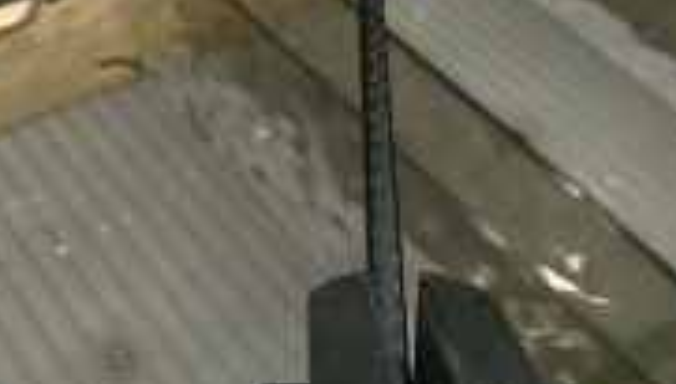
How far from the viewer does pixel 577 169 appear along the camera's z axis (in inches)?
13.01

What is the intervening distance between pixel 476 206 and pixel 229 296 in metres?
0.087

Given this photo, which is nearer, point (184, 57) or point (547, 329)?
point (547, 329)

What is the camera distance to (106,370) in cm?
24.7

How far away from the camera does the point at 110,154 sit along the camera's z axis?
30.6 centimetres

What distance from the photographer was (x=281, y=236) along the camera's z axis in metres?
0.289

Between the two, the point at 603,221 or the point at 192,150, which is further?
the point at 192,150

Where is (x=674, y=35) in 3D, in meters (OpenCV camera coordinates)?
(0.148, -0.068, 0.370)

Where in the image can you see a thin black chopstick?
(379,195)

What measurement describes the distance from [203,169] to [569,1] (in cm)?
20.5

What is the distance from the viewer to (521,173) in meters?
0.228

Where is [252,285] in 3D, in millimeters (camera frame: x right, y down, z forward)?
(-29, 32, 274)

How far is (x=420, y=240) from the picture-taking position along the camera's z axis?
8.93 inches

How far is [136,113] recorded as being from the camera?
32.1cm

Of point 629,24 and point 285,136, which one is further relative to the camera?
point 629,24

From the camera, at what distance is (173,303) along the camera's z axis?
26.5cm

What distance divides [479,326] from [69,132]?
0.827ft
